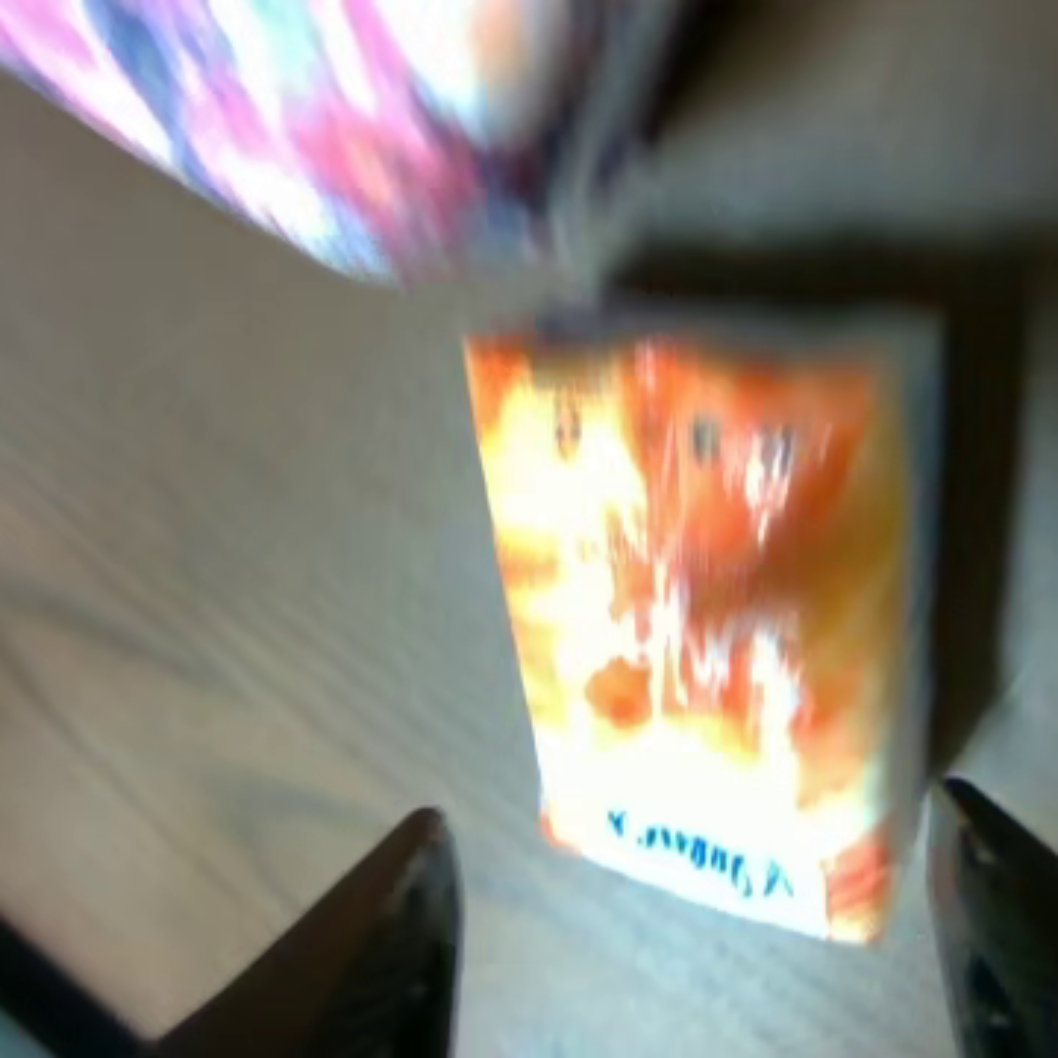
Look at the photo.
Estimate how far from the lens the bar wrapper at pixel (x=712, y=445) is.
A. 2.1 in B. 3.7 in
B. 3.7 in
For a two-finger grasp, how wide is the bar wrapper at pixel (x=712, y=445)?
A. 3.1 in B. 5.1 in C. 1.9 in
C. 1.9 in
